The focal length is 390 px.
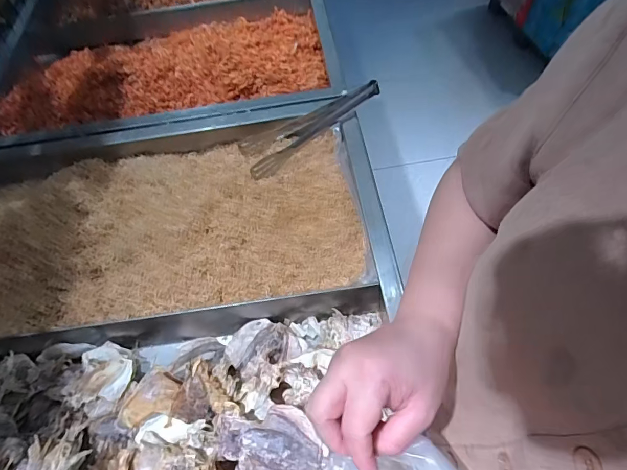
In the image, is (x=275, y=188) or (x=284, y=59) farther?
(x=284, y=59)

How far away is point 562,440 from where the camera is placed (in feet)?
0.698

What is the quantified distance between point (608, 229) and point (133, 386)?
1.838 ft

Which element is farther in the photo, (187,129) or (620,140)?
(187,129)

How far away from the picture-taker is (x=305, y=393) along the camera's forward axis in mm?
473

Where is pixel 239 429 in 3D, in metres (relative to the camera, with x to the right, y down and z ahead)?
(-0.084, 0.221, 0.437)

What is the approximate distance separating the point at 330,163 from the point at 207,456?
19.16 inches

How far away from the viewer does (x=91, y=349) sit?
0.553 metres

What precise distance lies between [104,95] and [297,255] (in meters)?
0.584

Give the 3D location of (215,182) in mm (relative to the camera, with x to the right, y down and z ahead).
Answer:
(-176, -95, 694)

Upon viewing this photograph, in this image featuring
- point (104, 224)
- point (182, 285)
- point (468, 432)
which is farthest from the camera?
point (104, 224)

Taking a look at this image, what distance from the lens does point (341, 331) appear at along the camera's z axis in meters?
0.536

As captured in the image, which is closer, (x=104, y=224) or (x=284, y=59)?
(x=104, y=224)

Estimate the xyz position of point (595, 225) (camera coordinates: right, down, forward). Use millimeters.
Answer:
(147, -5, 201)

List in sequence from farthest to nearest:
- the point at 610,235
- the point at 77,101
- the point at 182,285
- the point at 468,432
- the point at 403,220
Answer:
the point at 403,220 → the point at 77,101 → the point at 182,285 → the point at 468,432 → the point at 610,235

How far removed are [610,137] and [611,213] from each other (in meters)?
0.041

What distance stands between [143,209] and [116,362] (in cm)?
25.8

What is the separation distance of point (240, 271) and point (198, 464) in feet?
0.857

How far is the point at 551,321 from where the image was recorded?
0.215 m

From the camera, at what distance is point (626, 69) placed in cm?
19.4

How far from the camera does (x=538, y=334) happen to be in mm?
222

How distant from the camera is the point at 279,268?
605 mm

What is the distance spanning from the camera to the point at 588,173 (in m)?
0.207
